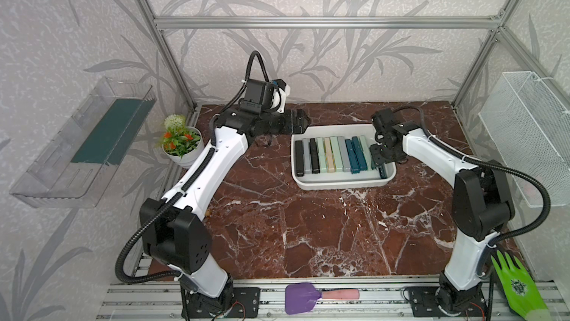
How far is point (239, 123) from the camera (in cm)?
56.9
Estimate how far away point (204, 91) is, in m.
1.222
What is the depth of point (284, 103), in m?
0.733
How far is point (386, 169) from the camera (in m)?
1.005
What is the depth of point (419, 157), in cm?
64.6
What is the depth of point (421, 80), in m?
1.191
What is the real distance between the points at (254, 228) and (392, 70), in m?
0.802
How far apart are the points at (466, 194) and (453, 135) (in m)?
0.702
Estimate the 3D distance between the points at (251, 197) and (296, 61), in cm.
54.6
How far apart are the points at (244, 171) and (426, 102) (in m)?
0.834
